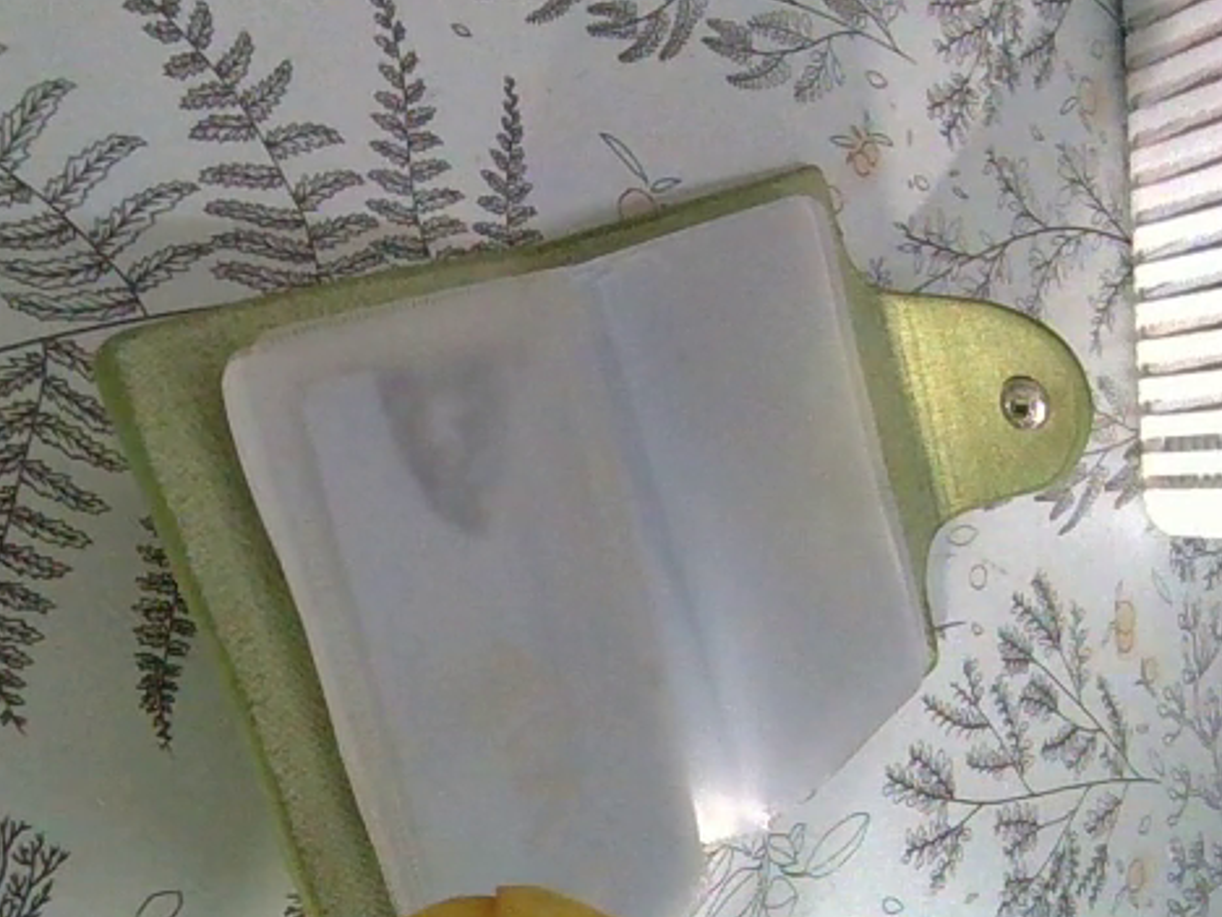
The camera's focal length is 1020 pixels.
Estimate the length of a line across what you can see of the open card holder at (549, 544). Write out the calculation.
Physical span ≈ 9.7 cm
Edge pixels: (559, 242), (702, 847)
Apparent span = √((702 - 559)² + (847 - 242)²) = 622 px
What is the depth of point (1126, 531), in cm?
26.4
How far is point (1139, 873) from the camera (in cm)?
27.1
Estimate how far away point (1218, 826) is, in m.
0.297
